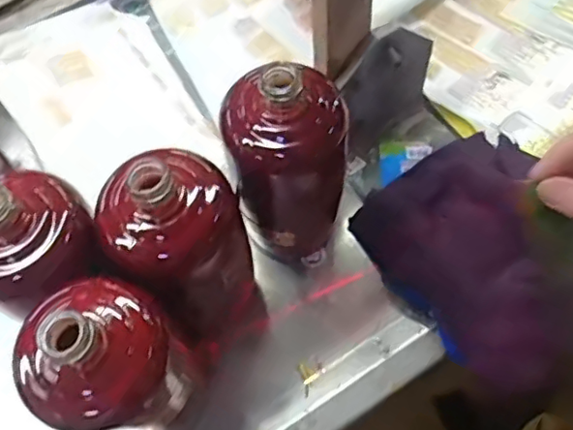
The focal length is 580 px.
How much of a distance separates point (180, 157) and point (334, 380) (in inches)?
8.38

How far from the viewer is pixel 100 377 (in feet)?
0.984

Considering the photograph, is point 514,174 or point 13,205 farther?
point 514,174

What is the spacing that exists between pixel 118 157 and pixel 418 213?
0.272 meters

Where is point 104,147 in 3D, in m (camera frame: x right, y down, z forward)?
(-0.167, -0.062, 0.533)

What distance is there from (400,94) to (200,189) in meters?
0.251

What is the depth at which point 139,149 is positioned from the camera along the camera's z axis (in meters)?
0.535

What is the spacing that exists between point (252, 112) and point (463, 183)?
218 mm

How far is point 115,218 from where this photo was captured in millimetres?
328

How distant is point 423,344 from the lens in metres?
0.449

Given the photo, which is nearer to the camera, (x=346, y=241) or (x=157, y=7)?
(x=346, y=241)

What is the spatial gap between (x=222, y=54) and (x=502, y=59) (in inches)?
10.77

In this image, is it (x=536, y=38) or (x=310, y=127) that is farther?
(x=536, y=38)

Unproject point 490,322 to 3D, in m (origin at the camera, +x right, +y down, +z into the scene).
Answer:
(0.143, 0.075, 0.405)

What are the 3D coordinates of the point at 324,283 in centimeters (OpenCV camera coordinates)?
(3.2, 5.7, 48.0)

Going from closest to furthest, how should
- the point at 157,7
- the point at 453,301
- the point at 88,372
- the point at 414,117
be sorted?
the point at 88,372, the point at 453,301, the point at 414,117, the point at 157,7

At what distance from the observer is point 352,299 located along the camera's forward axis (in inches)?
18.73

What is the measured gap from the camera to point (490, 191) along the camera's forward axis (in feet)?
1.546

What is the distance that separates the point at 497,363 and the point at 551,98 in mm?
276

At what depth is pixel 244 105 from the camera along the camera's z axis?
0.354 metres

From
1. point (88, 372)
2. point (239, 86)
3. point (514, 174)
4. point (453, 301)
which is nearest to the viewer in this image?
point (88, 372)

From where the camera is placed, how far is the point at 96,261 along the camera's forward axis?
348mm

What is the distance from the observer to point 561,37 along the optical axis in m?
0.568
